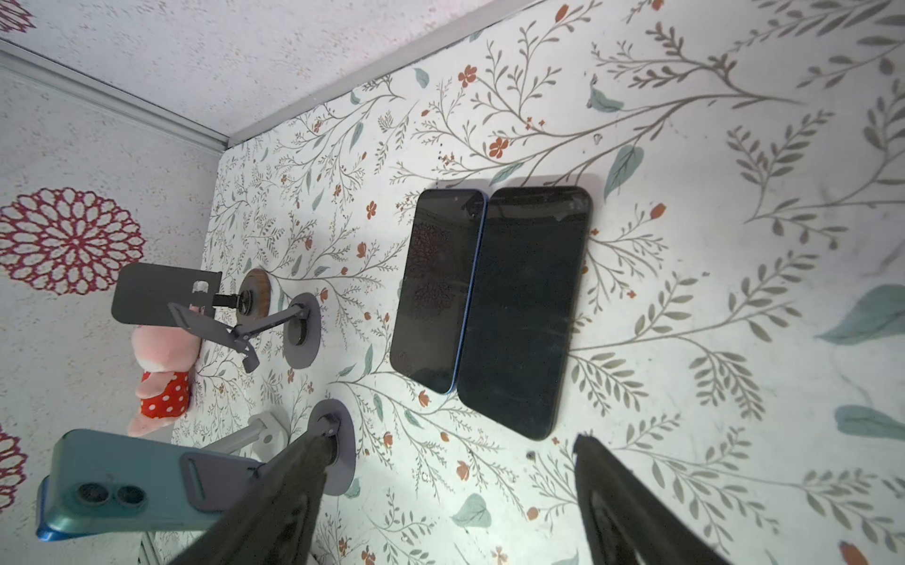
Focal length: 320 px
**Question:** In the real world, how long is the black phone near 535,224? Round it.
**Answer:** roughly 15 cm

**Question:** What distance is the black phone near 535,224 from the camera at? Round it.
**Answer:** roughly 21 cm

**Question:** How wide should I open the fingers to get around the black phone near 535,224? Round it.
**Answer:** roughly 7 cm

